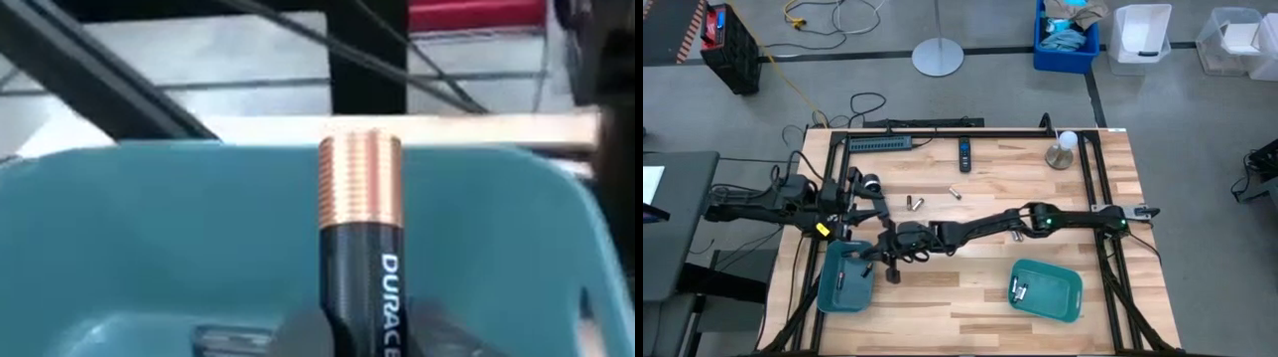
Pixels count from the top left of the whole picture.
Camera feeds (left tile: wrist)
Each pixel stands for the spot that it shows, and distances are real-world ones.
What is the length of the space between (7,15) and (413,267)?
0.171 metres

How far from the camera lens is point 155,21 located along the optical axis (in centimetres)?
63.9

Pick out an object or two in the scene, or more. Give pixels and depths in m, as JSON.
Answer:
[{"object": "battery", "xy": [362, 286], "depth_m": 0.099}]

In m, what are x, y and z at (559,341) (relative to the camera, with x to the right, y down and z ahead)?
(0.070, 0.048, 0.194)

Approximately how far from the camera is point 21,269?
23.9cm

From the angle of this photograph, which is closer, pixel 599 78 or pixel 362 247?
pixel 362 247

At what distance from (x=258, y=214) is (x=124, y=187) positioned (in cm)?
5.2

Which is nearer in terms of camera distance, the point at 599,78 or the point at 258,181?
the point at 599,78

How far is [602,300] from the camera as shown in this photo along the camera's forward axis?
16.4cm

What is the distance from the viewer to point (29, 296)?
9.52 inches

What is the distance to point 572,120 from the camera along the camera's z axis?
1.219 feet

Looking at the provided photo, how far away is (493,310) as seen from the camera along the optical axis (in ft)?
0.764

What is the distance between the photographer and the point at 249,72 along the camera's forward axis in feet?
7.777

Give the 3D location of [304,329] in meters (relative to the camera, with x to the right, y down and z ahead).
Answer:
(-0.002, 0.021, 0.093)

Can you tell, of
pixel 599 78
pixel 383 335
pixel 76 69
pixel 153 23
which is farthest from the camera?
pixel 153 23

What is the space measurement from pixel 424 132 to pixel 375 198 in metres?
0.298

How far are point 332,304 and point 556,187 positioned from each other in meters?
0.126

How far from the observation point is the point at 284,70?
2352 millimetres
